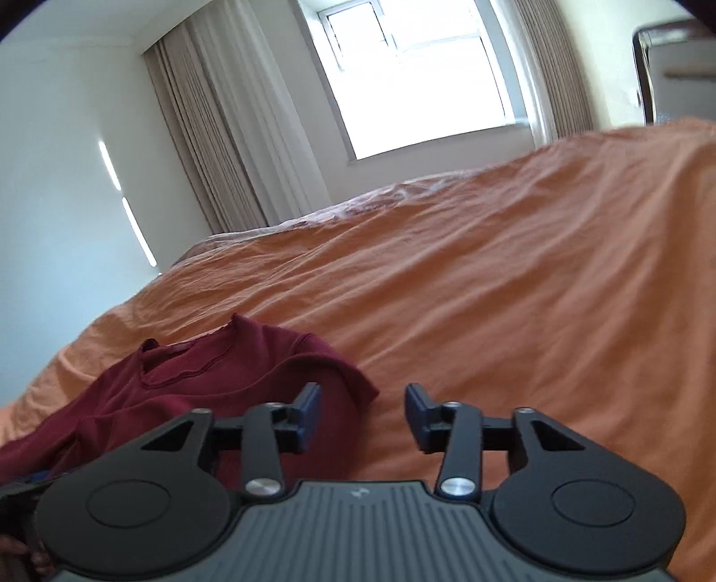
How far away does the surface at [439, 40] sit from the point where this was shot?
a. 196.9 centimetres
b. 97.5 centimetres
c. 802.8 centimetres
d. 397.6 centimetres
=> a. 196.9 centimetres
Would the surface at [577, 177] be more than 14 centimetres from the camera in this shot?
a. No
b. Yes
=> b. Yes
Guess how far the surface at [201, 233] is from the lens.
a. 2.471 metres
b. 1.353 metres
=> a. 2.471 metres
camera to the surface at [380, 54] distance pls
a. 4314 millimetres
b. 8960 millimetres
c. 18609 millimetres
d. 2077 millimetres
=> d. 2077 millimetres
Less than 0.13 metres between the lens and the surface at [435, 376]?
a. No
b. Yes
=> a. No
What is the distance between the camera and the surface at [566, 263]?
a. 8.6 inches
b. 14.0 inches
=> a. 8.6 inches
